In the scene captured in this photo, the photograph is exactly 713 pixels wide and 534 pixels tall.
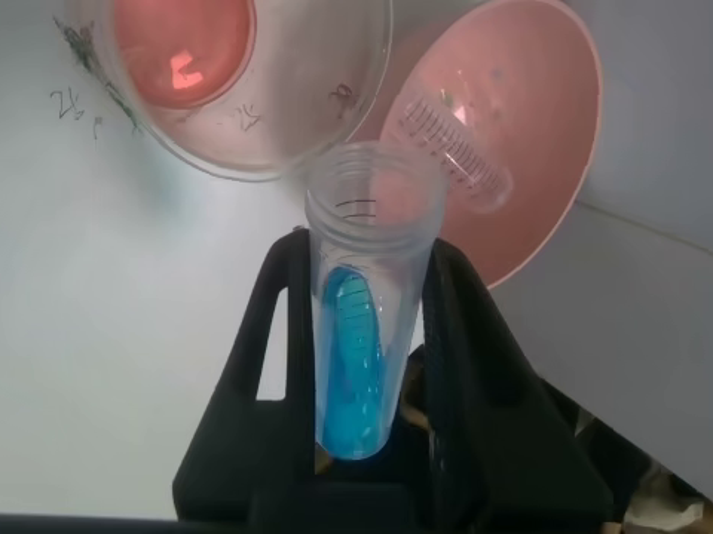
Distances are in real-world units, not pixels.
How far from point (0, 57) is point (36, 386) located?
0.518 feet

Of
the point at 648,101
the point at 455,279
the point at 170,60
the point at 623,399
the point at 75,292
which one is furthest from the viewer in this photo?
the point at 623,399

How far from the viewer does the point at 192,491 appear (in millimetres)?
65

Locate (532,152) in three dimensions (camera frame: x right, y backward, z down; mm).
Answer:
(104, -295, -69)

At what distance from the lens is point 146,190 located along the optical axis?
0.23 metres

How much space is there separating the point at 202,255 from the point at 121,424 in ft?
0.38

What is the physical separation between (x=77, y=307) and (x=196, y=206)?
0.255ft

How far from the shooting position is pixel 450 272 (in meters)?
0.11

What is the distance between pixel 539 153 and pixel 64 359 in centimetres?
28.9

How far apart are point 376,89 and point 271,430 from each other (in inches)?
7.63

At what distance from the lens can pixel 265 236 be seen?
27.3cm

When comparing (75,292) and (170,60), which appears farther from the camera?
(75,292)

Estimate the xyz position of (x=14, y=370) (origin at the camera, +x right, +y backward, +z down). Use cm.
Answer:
(-17.0, -22.7, 5.1)

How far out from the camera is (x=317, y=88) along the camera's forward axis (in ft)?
0.82

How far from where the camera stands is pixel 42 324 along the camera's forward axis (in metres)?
0.23

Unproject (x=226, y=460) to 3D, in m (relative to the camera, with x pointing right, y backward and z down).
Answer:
(-0.019, -0.069, 0.029)

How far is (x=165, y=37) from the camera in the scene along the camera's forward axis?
200mm

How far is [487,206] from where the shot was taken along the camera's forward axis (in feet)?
1.01

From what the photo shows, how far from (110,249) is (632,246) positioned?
1.319 ft

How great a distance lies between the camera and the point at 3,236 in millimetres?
200

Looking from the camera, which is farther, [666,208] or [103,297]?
[666,208]

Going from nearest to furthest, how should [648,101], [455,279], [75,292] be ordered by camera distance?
1. [455,279]
2. [75,292]
3. [648,101]

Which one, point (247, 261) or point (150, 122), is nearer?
point (150, 122)
